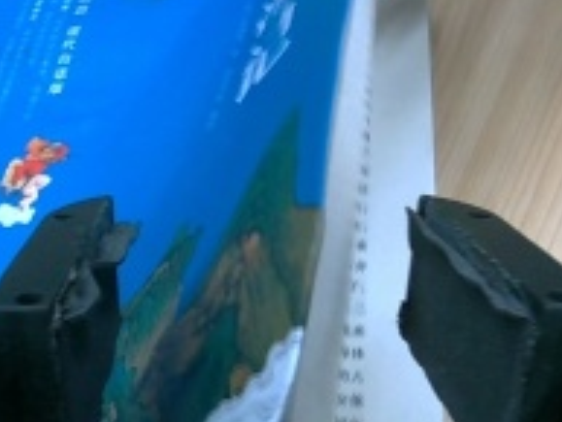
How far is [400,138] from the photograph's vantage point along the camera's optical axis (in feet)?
0.75

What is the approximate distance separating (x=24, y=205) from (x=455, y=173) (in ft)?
0.48

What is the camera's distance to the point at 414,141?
0.747ft

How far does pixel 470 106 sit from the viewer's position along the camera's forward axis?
0.23 metres

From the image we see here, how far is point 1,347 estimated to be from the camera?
0.07 metres

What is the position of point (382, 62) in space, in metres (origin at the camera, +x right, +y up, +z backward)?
(0.038, 0.056, -0.249)

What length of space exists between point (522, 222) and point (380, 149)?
2.06 inches

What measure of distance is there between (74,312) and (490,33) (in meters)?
0.22

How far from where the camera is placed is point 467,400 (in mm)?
92

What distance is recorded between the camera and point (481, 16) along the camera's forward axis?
0.26 meters

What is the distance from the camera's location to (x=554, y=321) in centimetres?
7.6

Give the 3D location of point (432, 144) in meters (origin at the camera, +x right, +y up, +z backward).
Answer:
(0.051, 0.023, -0.226)

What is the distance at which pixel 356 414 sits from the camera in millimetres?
176

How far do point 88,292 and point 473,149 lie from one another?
17.0cm

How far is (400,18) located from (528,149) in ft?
0.25

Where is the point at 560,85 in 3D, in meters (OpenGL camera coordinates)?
(0.097, 0.043, -0.237)

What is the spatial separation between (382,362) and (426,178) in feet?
0.22

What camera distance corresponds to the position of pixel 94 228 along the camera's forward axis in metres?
0.10
